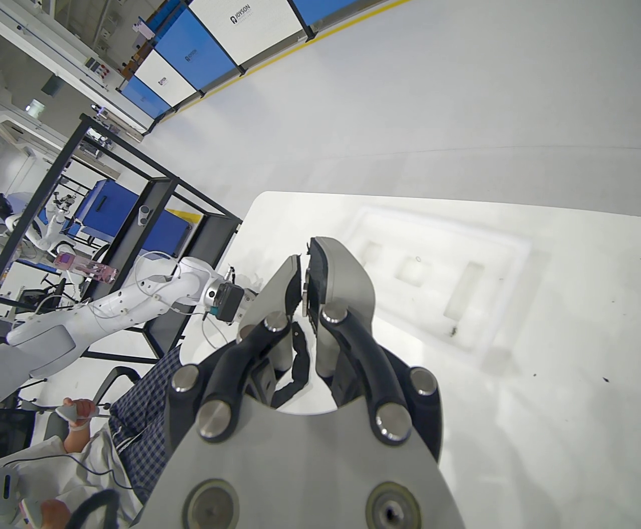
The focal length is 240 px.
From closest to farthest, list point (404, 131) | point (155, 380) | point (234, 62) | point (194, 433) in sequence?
1. point (194, 433)
2. point (155, 380)
3. point (404, 131)
4. point (234, 62)

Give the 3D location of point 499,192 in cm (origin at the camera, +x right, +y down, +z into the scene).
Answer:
(79.0, -25.7, 96.4)

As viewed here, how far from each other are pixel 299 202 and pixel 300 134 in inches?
57.23

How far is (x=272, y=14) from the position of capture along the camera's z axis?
240.5cm

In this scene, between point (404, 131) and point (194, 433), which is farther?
point (404, 131)

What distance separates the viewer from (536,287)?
1.103 feet

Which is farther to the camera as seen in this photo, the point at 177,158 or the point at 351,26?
the point at 177,158

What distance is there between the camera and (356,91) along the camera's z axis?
5.705 feet

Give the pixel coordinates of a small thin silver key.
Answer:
(303, 300)

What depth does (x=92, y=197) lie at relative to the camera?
180.6 centimetres

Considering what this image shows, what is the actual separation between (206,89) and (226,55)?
924 mm

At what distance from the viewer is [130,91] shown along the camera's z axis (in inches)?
153.86

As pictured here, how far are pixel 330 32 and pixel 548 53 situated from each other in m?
2.155

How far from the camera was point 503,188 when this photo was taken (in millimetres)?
961

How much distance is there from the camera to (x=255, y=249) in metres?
0.722

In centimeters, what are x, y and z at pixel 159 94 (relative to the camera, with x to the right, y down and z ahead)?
(-257.6, -268.2, 387.9)

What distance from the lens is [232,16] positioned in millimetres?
2521

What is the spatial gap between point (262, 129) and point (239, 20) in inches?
59.44
